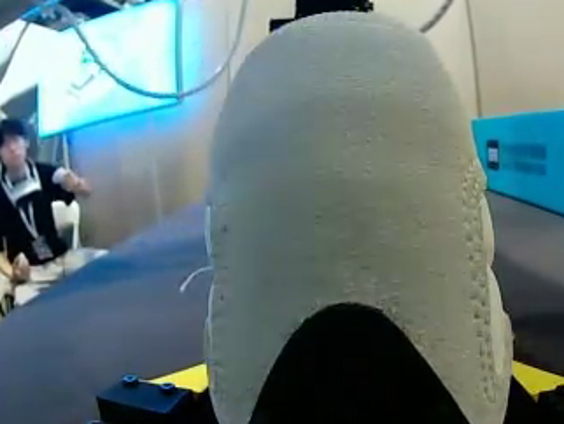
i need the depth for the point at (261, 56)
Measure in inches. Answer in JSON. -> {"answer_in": 4.0}
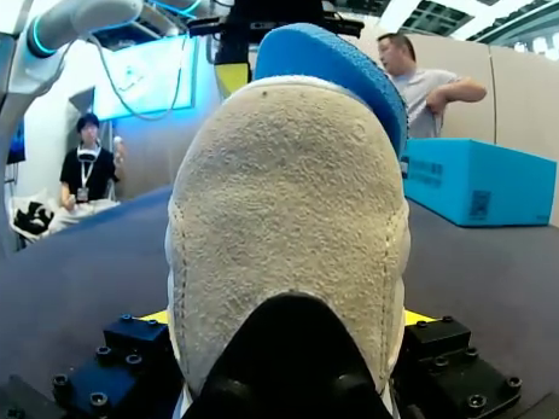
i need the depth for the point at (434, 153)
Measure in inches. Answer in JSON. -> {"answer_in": 16.4}
